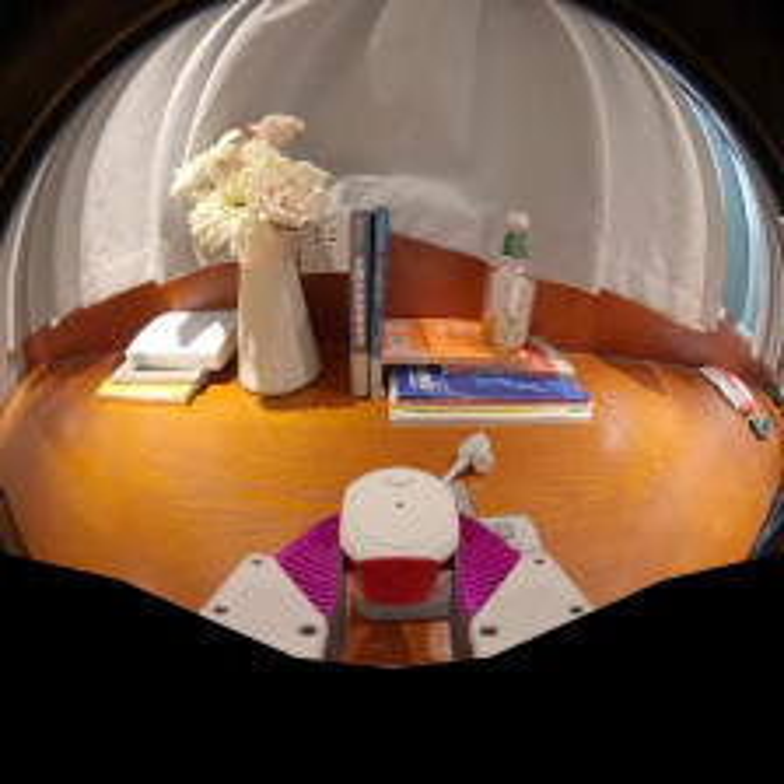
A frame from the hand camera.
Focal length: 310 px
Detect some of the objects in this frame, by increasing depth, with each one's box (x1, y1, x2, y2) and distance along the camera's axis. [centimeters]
flower bouquet: [172, 116, 329, 396]; 24.4 cm
white power plug: [444, 434, 494, 483]; 28.4 cm
blue book: [368, 206, 388, 399]; 31.3 cm
clear plastic bottle: [483, 214, 536, 354]; 36.1 cm
yellow book: [94, 374, 206, 406]; 37.5 cm
white vase: [238, 231, 322, 396]; 38.6 cm
gray book: [108, 357, 210, 385]; 39.3 cm
blue book: [396, 364, 592, 406]; 39.6 cm
white power outlet: [301, 214, 350, 273]; 41.6 cm
orange book: [382, 318, 574, 378]; 43.4 cm

